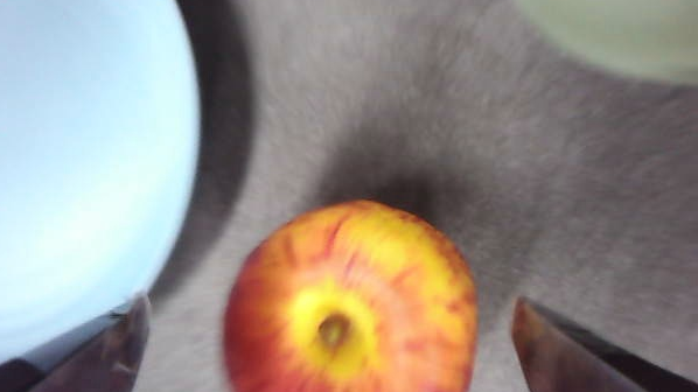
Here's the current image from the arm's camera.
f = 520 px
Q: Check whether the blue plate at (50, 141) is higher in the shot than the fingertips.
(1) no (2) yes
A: 2
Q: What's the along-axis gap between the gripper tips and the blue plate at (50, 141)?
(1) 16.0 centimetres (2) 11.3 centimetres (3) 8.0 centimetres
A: 3
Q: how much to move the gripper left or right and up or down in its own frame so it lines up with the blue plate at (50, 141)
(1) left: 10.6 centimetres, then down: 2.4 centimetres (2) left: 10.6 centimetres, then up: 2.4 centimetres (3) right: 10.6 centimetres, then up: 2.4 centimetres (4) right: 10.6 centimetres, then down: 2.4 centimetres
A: 2
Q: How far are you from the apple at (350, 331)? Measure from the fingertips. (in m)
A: 0.008 metres.
